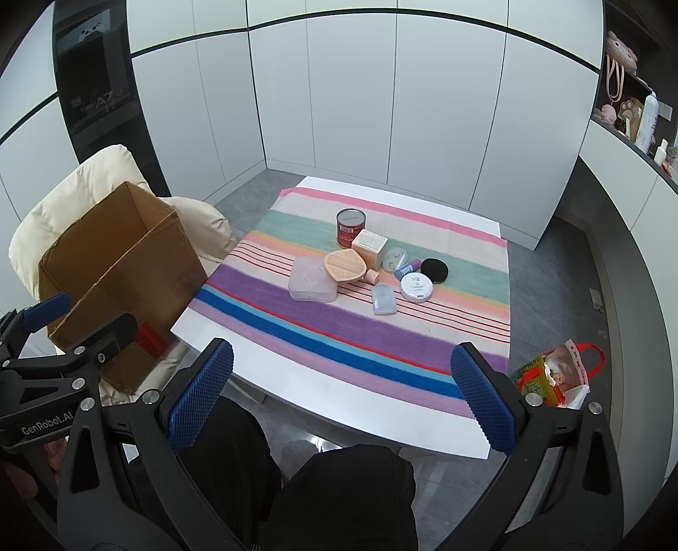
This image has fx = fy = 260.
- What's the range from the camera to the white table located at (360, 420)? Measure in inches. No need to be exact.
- The white table located at (360, 420) sits about 12 inches away.
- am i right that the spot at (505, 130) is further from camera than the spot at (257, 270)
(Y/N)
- Y.
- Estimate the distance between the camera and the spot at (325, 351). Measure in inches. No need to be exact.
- It's about 15 inches away.
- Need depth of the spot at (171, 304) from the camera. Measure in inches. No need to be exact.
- That's 16 inches.
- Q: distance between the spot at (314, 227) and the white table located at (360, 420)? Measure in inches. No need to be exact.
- I get 16 inches.
